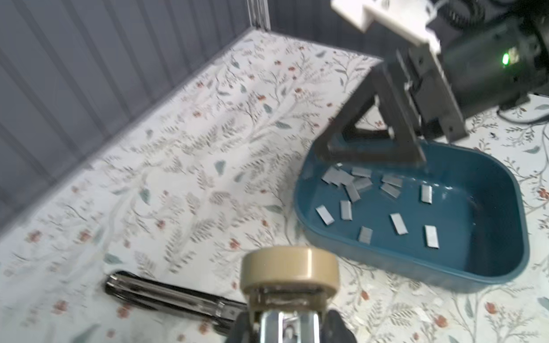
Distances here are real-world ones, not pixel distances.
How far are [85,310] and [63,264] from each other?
7.8cm

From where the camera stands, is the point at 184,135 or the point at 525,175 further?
the point at 184,135

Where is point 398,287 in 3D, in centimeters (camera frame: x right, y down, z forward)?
(14.3, 12.4, 34.3)

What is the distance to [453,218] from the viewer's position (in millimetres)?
381

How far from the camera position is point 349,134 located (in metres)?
0.225

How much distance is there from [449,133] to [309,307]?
16.5 centimetres

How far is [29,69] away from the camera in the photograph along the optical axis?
1.449 feet

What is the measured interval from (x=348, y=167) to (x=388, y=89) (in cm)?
26.7

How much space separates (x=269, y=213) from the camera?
422mm

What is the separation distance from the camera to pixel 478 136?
463 mm

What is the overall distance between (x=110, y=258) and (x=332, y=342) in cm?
41.3

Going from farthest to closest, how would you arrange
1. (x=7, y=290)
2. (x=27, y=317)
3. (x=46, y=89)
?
(x=46, y=89), (x=7, y=290), (x=27, y=317)

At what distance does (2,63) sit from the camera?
415 mm

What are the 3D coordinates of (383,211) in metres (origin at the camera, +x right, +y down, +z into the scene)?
(0.148, 0.050, 0.399)

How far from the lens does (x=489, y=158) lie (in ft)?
1.184

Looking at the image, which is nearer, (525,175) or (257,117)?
(525,175)

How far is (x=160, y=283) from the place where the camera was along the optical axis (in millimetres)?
351

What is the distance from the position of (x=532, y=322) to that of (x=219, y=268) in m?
0.347

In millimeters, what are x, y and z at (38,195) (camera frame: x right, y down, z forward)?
(-387, 36, 510)

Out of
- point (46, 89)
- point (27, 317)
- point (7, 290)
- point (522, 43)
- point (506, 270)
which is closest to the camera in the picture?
point (522, 43)

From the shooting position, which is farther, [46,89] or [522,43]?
[46,89]

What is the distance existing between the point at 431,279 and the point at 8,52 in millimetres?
599

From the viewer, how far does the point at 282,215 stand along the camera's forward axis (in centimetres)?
41.8
